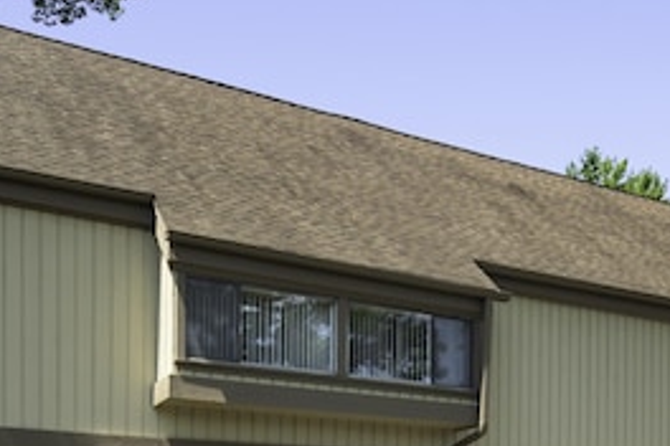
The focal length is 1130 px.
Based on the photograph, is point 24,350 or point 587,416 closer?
point 24,350

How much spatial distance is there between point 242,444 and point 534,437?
491 cm

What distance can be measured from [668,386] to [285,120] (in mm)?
7369

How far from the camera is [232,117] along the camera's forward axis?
664 inches

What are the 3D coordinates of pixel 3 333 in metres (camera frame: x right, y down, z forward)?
(-3.53, 1.18, 11.81)

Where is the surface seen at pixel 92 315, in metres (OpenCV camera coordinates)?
(-2.71, 1.04, 12.45)

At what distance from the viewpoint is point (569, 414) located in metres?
16.7

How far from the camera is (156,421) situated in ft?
41.6

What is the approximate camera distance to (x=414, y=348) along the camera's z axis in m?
14.6

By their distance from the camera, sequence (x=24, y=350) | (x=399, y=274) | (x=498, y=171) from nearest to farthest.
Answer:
(x=24, y=350), (x=399, y=274), (x=498, y=171)

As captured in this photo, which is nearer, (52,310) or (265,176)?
(52,310)

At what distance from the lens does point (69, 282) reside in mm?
12328

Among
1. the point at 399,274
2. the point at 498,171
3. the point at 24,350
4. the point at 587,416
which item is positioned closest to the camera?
the point at 24,350

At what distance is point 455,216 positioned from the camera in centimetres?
1726

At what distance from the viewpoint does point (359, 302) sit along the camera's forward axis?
14131mm

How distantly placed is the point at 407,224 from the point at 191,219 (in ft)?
13.7

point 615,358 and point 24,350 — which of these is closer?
point 24,350

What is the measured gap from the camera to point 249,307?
43.3 feet

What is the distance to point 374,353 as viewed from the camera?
14.2 m

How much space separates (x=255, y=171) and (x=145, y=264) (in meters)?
2.88

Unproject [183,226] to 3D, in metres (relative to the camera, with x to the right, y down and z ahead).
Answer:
(-1.72, 0.05, 12.71)

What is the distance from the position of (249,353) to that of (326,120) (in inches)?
258

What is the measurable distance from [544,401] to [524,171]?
242 inches
